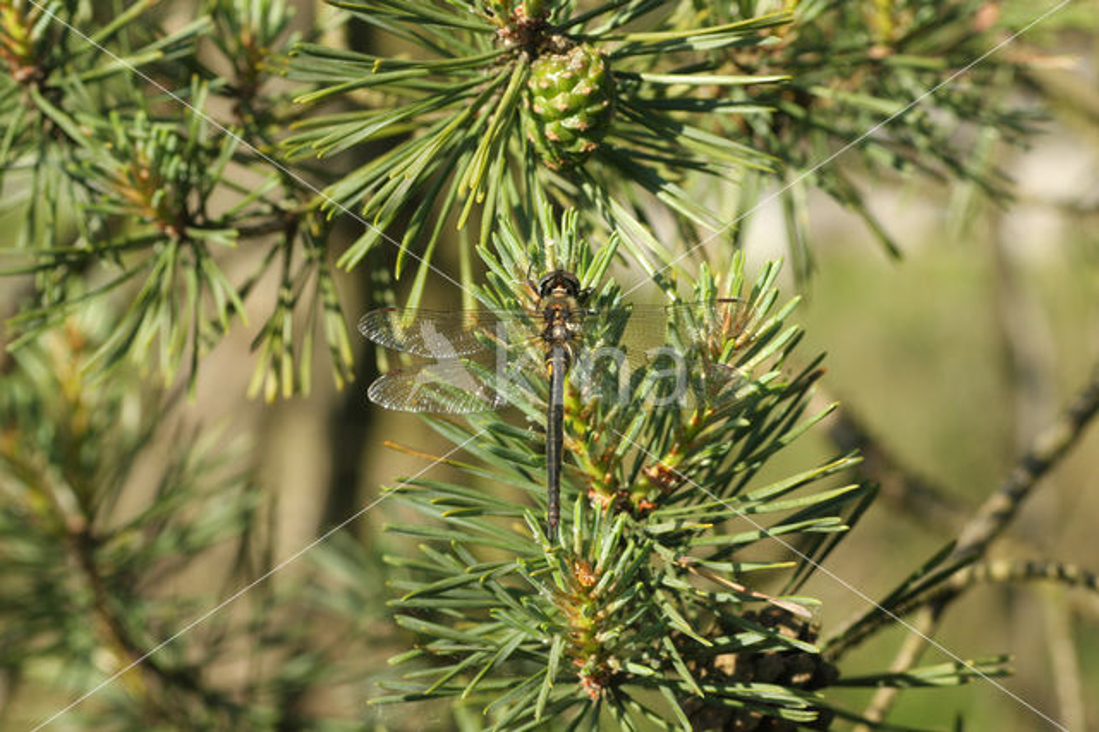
Input: Is the pine cone near x=569, y=105 nearer to the camera than point x=253, y=24, or the other way round?
Output: The pine cone near x=569, y=105 is closest.
Input: Compute the depth of point x=682, y=549 in camera coordinates. Report lengths in m.
Output: The camera is 0.273 metres from point x=682, y=549.
Input: How far does the dragonfly lie from the point of view of this shot in m?
Output: Roughly 0.281 metres.
Input: camera to point x=746, y=305 distance pls
Report lengths in m.
Output: 0.269 metres or so.
Input: Work out how far the dragonfly near x=555, y=353 is from point x=682, y=549. Report lengths in m.
Output: Approximately 0.051 metres.
Input: Length of the straight line joining the pine cone near x=569, y=105 and point x=746, y=305 in m?
Output: My estimate is 0.058 metres.
Input: Checking: how far is point x=672, y=519 from my camera right now in m?
Output: The depth is 0.275 metres.
